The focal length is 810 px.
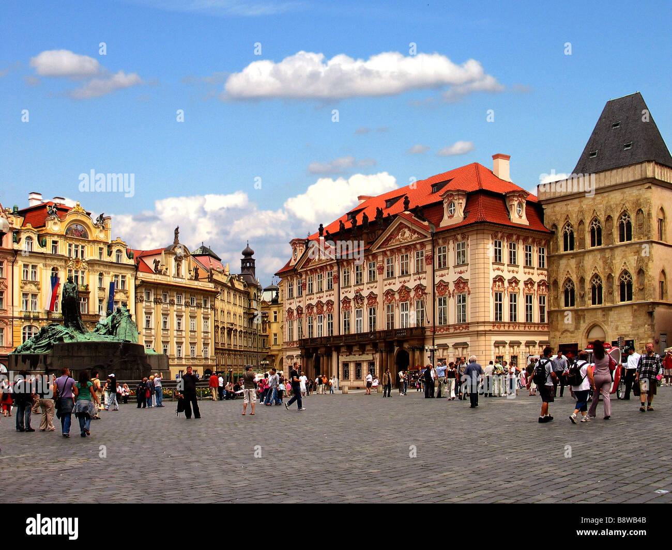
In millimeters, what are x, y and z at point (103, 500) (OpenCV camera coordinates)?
(-2650, 2576, 9289)

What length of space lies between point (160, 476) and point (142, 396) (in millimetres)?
24090

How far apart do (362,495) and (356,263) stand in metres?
56.1

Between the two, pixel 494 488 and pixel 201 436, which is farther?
pixel 201 436

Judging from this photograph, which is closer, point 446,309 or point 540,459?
point 540,459

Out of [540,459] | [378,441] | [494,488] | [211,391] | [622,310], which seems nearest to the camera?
[494,488]

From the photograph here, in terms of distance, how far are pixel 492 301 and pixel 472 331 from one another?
2390mm

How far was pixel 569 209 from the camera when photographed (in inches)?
2221

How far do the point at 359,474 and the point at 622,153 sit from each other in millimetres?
48489

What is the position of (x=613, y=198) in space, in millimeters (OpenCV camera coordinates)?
(18099, -5017, 53062)

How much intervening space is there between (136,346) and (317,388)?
60.7 feet

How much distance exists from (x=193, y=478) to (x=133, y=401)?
30.9 meters

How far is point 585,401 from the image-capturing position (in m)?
17.8

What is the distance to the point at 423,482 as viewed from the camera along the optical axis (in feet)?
33.2

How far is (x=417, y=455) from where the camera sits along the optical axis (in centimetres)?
1296

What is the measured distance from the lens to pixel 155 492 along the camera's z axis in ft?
32.2

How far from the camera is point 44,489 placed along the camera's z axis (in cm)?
1030

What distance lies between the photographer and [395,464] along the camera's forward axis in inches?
470

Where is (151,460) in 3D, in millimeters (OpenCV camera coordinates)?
(-3020, 3033, 13312)

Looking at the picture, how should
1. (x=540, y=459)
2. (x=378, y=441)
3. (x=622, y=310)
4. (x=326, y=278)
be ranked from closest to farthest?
(x=540, y=459) < (x=378, y=441) < (x=622, y=310) < (x=326, y=278)

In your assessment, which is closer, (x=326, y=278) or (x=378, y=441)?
(x=378, y=441)

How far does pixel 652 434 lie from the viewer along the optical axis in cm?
1478

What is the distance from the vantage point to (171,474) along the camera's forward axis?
11.5 m
